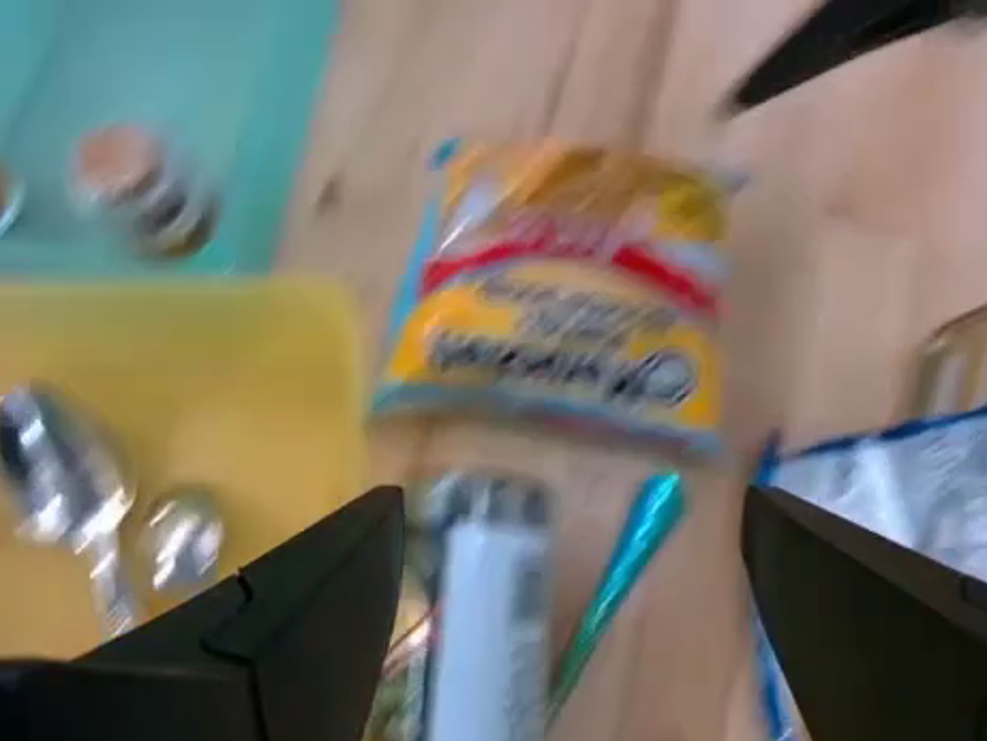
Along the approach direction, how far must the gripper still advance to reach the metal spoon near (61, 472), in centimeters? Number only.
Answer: 13.3
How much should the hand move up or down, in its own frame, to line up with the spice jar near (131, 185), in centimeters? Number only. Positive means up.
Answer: 4.2
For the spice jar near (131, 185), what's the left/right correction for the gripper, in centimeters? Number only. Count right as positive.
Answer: -14.3
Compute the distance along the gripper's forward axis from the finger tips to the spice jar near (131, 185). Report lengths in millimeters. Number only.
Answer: 151
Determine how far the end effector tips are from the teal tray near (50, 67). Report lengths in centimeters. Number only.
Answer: 34.4
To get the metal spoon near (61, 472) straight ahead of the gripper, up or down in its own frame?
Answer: down
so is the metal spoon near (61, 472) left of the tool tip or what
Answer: yes
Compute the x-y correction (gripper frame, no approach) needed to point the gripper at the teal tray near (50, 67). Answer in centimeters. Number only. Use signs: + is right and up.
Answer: -22.3, 8.8
